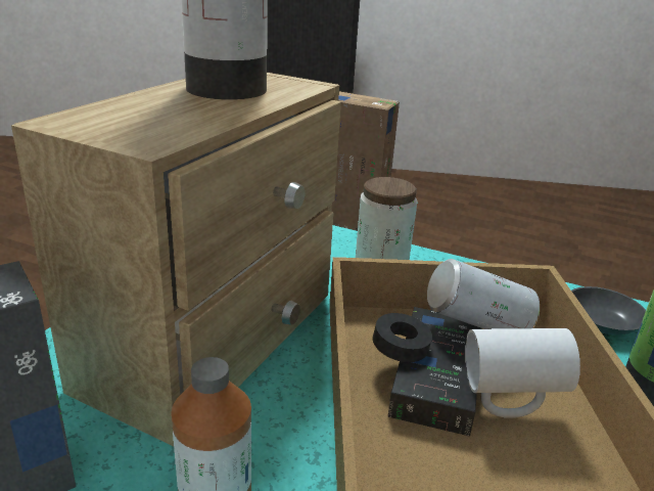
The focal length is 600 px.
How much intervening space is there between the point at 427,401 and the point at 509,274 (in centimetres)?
26.6

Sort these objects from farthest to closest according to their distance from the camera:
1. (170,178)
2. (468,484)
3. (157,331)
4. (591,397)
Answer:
(591,397) → (468,484) → (157,331) → (170,178)

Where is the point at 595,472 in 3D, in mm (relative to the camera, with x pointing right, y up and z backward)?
(264, -223, -588)

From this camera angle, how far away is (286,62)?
2730 mm

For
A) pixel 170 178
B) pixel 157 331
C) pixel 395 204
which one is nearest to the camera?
pixel 170 178

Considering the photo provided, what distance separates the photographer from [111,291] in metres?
0.536

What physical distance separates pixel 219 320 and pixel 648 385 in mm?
476

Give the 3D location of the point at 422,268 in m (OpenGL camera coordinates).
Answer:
(0.127, -0.031, -0.796)

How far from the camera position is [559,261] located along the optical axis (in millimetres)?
2645

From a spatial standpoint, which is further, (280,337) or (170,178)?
(280,337)

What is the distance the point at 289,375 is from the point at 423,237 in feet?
7.048

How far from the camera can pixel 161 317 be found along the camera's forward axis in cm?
51.9

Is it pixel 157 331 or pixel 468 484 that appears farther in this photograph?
pixel 468 484

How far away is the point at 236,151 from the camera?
53.0 centimetres

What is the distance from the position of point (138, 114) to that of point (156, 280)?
0.549ft

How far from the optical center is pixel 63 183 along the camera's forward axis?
1.666ft

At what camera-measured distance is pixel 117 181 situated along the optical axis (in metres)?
0.477

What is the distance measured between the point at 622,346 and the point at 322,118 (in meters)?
0.492

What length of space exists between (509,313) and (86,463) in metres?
0.477

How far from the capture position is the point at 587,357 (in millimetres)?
686

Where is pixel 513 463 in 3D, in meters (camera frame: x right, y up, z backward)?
(0.185, -0.216, -0.591)

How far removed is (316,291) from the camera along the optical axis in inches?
30.80

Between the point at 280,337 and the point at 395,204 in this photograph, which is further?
the point at 395,204
